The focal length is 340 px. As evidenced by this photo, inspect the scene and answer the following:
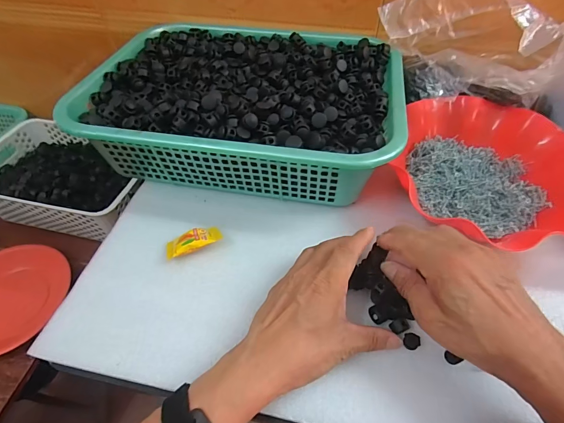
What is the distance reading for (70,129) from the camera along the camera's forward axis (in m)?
0.359

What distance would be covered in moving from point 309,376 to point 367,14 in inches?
18.78

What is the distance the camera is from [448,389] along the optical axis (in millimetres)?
284

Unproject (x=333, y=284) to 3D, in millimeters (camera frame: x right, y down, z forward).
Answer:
(41, 58, 273)

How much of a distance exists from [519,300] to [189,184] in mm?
354

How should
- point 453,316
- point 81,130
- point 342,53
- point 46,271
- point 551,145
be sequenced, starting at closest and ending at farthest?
point 453,316, point 81,130, point 551,145, point 342,53, point 46,271

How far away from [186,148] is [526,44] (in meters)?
0.418

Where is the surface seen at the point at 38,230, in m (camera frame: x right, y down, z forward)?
(-0.490, 0.038, 0.682)

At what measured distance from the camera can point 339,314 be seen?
0.904 feet

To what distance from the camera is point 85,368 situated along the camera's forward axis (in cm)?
29.9

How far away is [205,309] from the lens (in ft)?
1.078

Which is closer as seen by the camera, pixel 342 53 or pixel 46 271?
pixel 342 53

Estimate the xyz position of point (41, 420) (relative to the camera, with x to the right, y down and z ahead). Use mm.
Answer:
(-615, 534, 867)

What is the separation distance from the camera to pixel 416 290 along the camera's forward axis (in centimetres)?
28.1

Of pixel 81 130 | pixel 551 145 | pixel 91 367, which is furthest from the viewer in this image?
pixel 551 145

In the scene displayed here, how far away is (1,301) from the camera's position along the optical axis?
55.5cm

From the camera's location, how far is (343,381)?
0.945 ft

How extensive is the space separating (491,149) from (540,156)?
2.08 inches

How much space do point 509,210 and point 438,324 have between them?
19.8 centimetres

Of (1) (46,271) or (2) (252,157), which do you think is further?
(1) (46,271)

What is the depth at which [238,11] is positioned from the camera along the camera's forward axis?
525 mm

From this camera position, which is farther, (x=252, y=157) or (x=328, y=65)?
(x=328, y=65)
